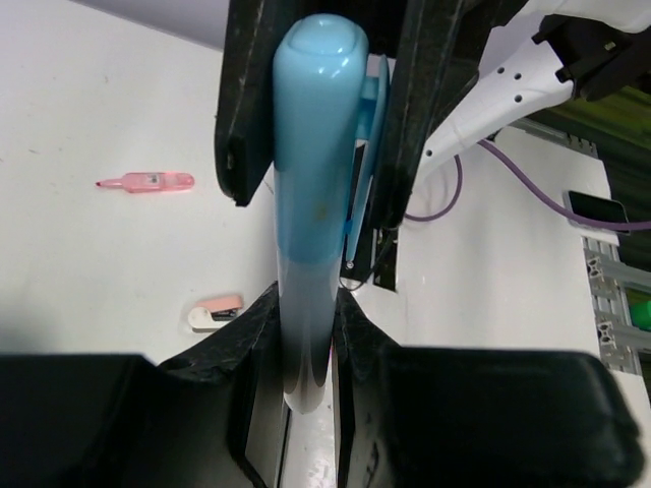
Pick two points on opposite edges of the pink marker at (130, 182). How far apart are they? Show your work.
Physical span ≈ 11.9 cm
Opposite edges: (96, 184), (193, 181)
Span in the image = √((193 − 96)² + (184 − 181)²) = 97 px
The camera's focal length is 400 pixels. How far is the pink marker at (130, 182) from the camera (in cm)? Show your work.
Distance = focal length × physical span / span in the image = 400 × 11.9 / 97 = 49.1 cm
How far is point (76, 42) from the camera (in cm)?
57.6
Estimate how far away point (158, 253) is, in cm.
49.9
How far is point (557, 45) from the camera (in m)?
0.372
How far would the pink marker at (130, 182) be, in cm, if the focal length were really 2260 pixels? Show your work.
Distance = focal length × physical span / span in the image = 2260 × 11.9 / 97 = 277.3 cm
